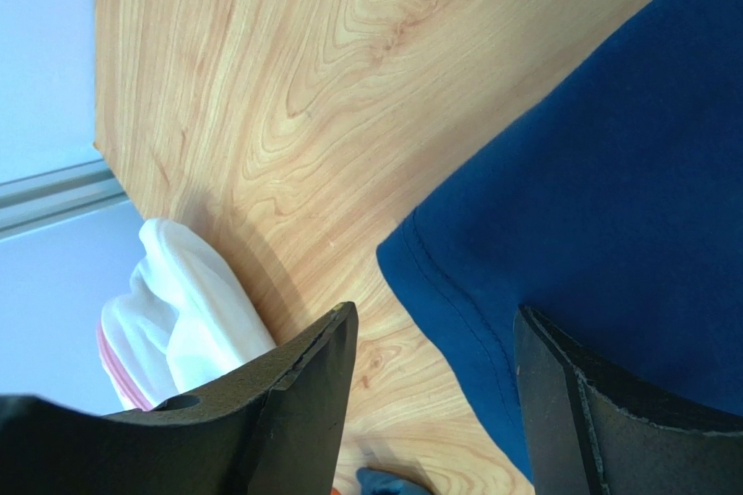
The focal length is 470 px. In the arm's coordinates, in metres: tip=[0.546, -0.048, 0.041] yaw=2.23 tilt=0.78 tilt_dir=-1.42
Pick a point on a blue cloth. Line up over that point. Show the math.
Blue cloth: pixel (671, 210)
Spot straight below the gripper: (461, 299)
Gap right in the image ≈ 0.055 m
Gap up in the image ≈ 0.048 m
Image right, in the arm's axes = (cos(yaw), sin(yaw)) = (cos(2.23), sin(2.23)) = (-0.612, 0.790)
Image up, in the arm's axes = (-sin(yaw), cos(yaw)) = (-0.790, -0.612)
Move = gap right × image right + gap up × image up = 0.055 × (-0.612, 0.790) + 0.048 × (-0.790, -0.612) = (-0.072, 0.014) m
Goal = tip + move = (0.546, -0.048) + (-0.072, 0.014) = (0.474, -0.034) m
Length of the move = √((-0.072)² + 0.014²) = 0.073 m
Lined up already (within 0.02 m)? 0.073 ≥ 0.02, so no
